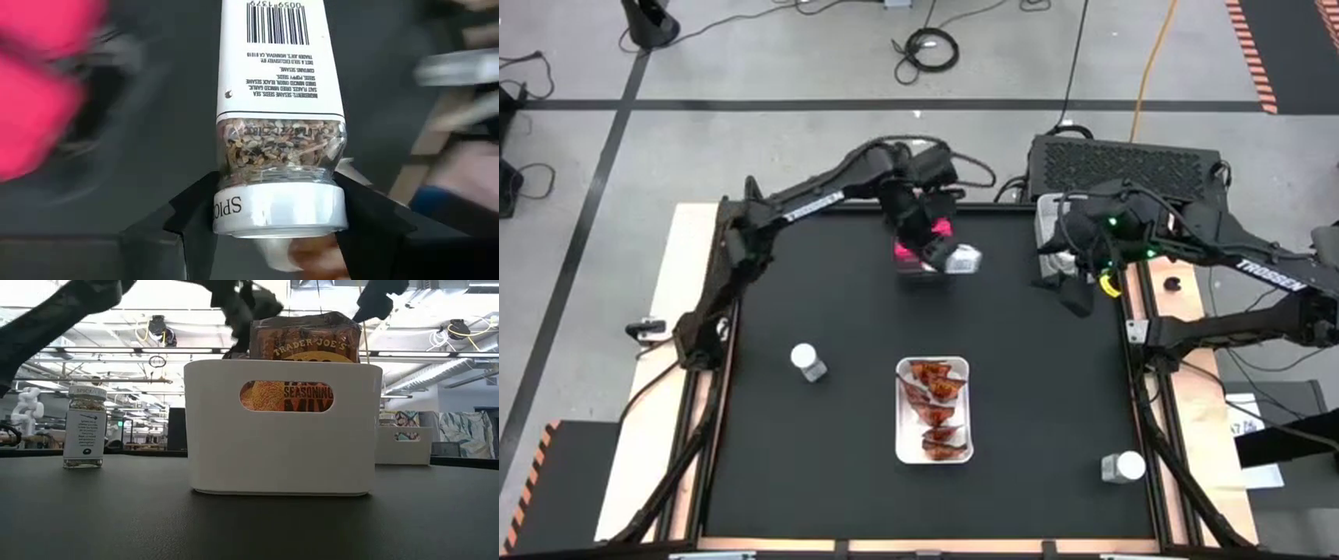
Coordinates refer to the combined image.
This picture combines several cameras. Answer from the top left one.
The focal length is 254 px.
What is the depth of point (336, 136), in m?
0.083
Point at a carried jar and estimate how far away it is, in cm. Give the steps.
Position in the image: (278, 117)
Endpoints: (216, 123), (345, 123)
Span in the image = 345 - 216 = 129 px
Actual span ~ 4.3 cm
Distance = focal length * actual span / span in the image = 254 * 4.3 / 129 = 8.5 cm
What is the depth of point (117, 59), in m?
0.237
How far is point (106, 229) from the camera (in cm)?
26.2
